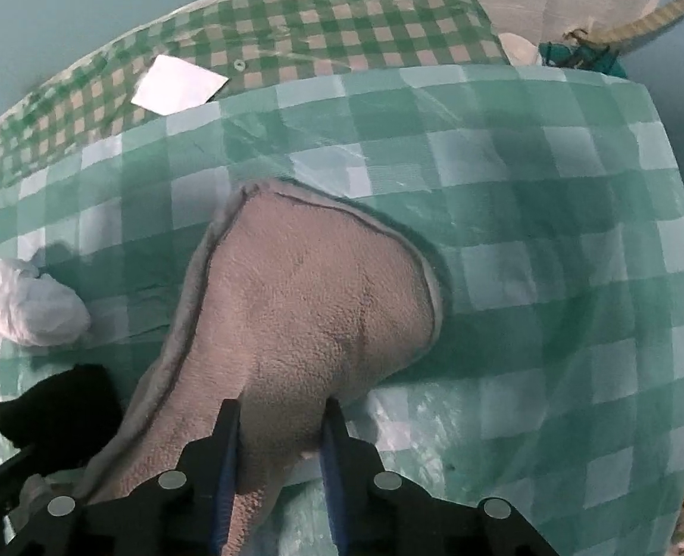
Question: Estimate how far from the lens the point at column 157, row 422 is. I need it in cm. A rough figure will do. Spell it out.
Answer: Thirteen centimetres

Question: Give me the direct distance from the point at column 344, row 22 to the point at column 41, row 441. I need it in cm. A rough figure will do. Spell it out.
Answer: Seventy-three centimetres

Question: Please report the distance between the lens and the point at column 95, row 261. I need it in cm. A rough figure will do. Spell it out.
Answer: Eighteen centimetres

Question: What is the distance between the camera and the point at column 344, row 22? I need it in cm. A rough figure will do. Spell it out.
Answer: Fifty-seven centimetres

Question: I need to know which is nearer the camera, the point at column 413, row 80 or the point at column 268, row 403.
Answer: The point at column 268, row 403

